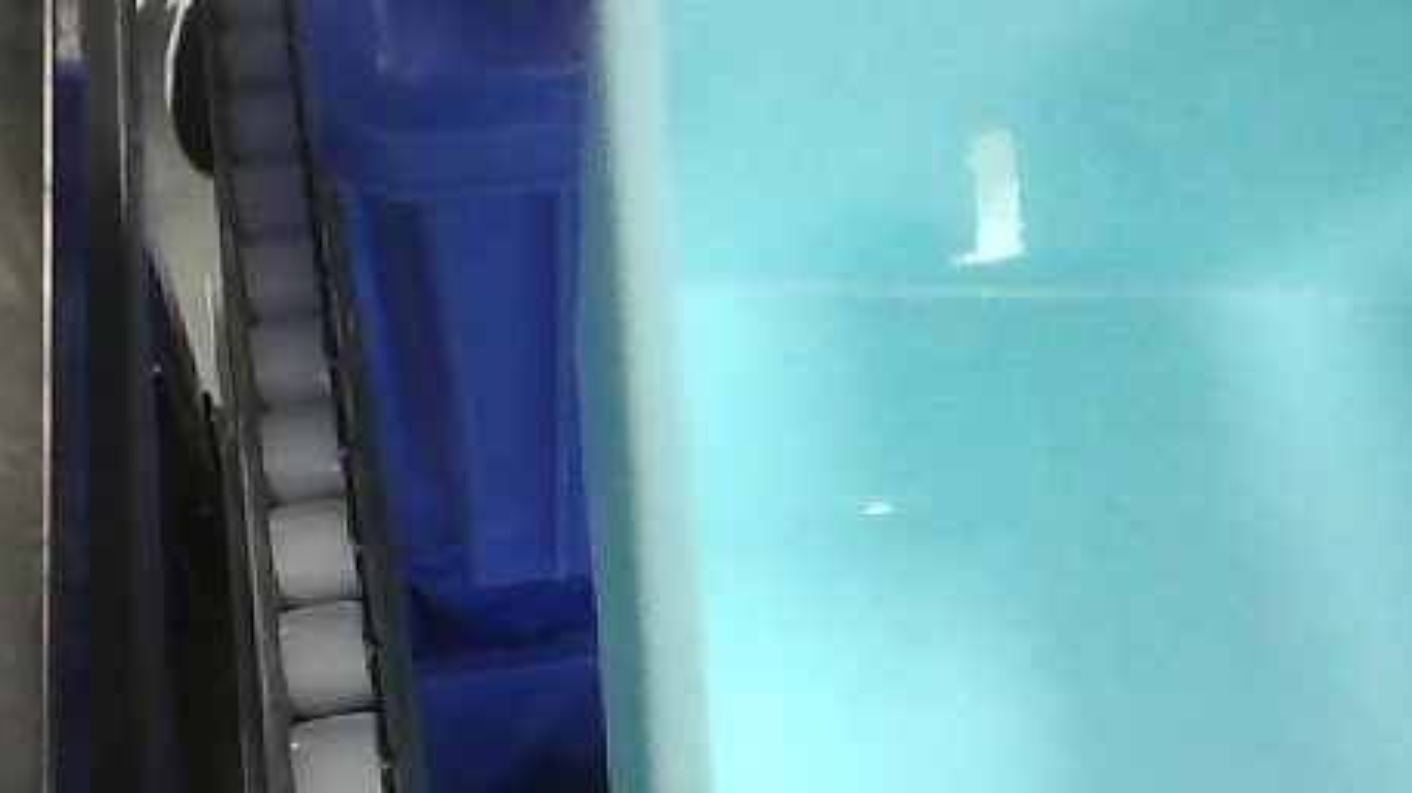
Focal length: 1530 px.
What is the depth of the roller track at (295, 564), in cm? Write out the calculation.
Actual size ≈ 3.9 cm
Endpoints: (243, 571), (387, 552)
Size in pixels = √((387 − 243)² + (571 − 552)²) = 145 px
Depth = focal length × actual size ÷ size in pixels = 1530 × 3.9 ÷ 145 = 41.2 cm
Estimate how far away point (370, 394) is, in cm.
46.5
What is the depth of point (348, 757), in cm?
39.0
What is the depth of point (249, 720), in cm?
40.6
